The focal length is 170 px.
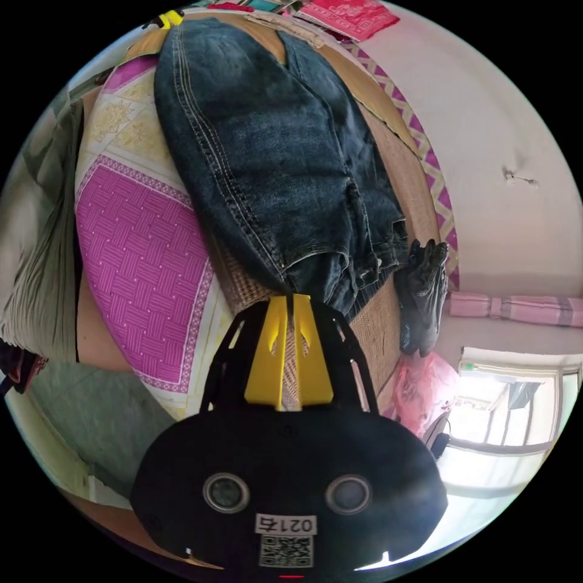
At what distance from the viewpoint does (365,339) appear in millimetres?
371

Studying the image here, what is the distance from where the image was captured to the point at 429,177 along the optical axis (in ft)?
3.290

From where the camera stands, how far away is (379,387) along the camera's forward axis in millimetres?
455
